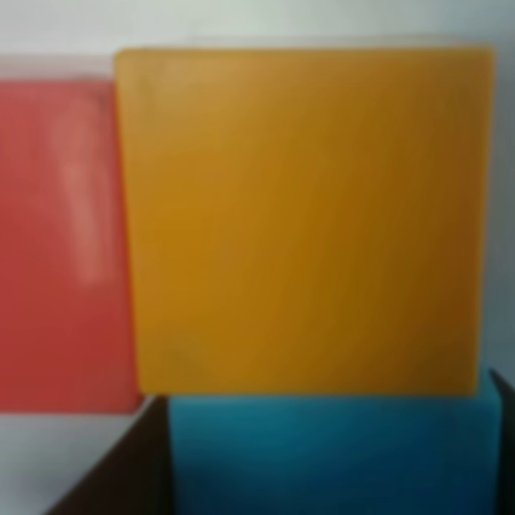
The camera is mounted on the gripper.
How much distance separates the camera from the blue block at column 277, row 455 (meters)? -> roughly 0.092 m
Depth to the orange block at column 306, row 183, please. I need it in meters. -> roughly 0.080 m
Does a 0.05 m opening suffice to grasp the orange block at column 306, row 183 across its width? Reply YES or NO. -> YES
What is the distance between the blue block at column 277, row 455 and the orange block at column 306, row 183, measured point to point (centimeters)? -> roughly 3.6 cm
